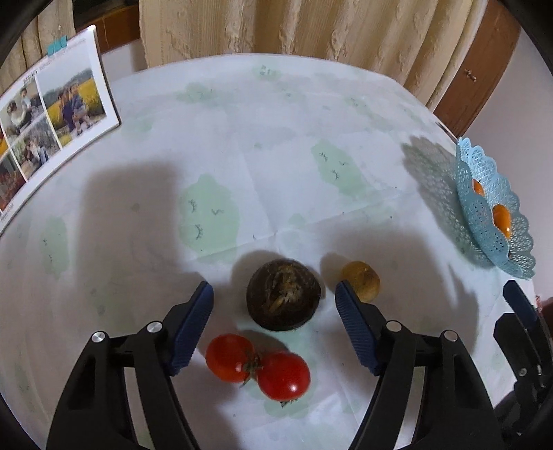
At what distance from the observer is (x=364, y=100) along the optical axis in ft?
0.887

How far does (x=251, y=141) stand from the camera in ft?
0.604

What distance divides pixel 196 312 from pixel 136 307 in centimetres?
5.8

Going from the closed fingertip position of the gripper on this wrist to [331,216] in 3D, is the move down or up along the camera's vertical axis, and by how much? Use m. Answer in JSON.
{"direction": "up", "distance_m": 0.044}

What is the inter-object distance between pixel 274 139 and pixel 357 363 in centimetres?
19.7

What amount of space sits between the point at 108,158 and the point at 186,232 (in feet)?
0.433

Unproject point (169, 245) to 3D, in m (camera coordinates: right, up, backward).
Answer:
(-0.070, -0.012, -0.129)

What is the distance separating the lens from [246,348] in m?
0.093

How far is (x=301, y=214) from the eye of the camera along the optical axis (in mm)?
154

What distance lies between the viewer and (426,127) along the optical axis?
0.283 metres

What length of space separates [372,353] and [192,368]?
0.096 metres

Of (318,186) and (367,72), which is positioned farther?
(367,72)

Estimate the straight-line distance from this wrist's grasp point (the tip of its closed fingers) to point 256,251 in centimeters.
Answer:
2.3

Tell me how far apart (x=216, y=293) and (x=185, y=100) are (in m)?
0.227

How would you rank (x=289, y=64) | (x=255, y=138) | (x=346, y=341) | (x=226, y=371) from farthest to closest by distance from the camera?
(x=289, y=64), (x=255, y=138), (x=346, y=341), (x=226, y=371)

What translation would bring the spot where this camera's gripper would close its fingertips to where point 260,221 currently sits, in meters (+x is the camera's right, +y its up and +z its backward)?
(-0.009, 0.039, -0.016)

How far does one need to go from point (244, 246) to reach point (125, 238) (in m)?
0.089

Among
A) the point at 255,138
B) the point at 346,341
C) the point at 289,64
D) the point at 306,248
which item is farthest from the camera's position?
the point at 289,64

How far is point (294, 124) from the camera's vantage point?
0.205 m

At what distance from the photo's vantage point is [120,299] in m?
0.106

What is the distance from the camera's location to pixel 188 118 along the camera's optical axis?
0.630ft

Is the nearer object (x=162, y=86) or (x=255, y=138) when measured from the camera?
(x=255, y=138)

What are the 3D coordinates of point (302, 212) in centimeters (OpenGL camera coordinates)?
(2.1, 1.2, -15.5)

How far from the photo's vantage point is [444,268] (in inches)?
5.84

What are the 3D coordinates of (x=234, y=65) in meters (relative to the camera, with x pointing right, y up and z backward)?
(-0.061, 0.249, -0.251)

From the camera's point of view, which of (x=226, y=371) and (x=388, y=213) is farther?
(x=388, y=213)

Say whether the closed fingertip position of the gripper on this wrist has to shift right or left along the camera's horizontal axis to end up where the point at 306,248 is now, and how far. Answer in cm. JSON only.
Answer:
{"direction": "right", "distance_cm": 2.2}
